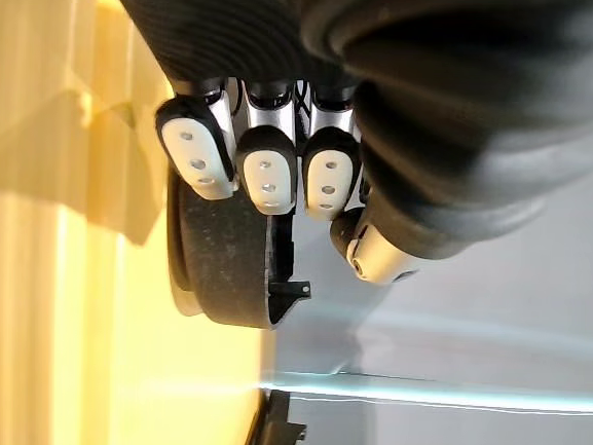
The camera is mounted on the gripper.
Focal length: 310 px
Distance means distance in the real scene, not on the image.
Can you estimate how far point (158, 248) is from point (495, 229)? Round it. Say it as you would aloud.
Thirteen centimetres.
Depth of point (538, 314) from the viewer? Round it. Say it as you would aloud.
Seventy-four centimetres.
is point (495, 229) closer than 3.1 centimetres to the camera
No.
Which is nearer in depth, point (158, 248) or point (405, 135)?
Point (405, 135).
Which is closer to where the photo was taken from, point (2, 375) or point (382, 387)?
Point (2, 375).
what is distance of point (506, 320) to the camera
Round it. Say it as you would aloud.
Seventy-five centimetres.
